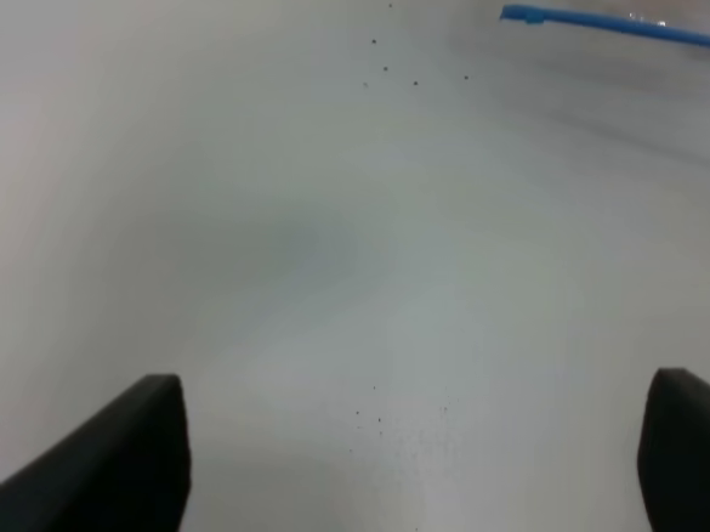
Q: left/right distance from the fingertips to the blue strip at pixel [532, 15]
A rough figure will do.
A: The lateral shift required before the jaws line up with the blue strip at pixel [532, 15] is 95 mm right.
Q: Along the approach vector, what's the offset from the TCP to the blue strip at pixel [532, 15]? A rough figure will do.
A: Along the tool axis, the blue strip at pixel [532, 15] sits beyond the tool tip by 438 mm.
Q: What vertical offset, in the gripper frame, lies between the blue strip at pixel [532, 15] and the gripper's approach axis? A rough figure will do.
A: To bring the jaws onto the blue strip at pixel [532, 15] vertically in the wrist view, the gripper should travel 21 mm up.
